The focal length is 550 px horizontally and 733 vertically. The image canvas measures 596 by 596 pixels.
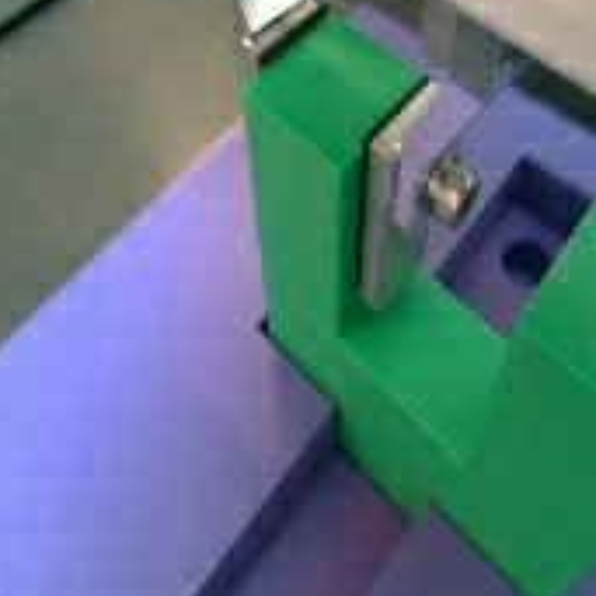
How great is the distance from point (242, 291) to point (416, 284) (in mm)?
60

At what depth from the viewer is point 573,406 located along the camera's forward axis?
3.71 inches

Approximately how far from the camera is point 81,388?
174mm

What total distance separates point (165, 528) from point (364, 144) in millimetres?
95

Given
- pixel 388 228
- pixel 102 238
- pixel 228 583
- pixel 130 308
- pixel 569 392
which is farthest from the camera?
pixel 102 238

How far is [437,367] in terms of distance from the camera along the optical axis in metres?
0.145

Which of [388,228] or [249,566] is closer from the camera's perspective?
[388,228]

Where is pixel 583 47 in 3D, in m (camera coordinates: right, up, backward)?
(0.035, 0.023, -0.067)

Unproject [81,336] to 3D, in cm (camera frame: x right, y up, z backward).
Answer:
(-7.3, -1.0, -18.4)

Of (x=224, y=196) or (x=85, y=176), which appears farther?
(x=85, y=176)

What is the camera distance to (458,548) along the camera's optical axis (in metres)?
0.141

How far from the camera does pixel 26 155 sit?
0.314 meters

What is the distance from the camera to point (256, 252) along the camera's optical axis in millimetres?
195

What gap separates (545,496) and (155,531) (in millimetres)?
101

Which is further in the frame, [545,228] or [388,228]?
[545,228]

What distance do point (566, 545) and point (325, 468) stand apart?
0.259 ft

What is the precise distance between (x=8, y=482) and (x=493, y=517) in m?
0.138

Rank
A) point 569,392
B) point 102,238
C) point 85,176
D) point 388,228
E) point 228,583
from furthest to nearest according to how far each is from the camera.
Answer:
point 85,176 → point 102,238 → point 228,583 → point 388,228 → point 569,392

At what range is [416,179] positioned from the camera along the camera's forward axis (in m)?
0.111

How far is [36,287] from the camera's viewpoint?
0.877 ft

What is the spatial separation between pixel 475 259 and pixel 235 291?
0.093m

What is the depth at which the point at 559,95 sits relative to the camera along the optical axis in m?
0.281

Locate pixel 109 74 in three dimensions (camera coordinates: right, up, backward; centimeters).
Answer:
(-11.6, 10.3, -34.3)
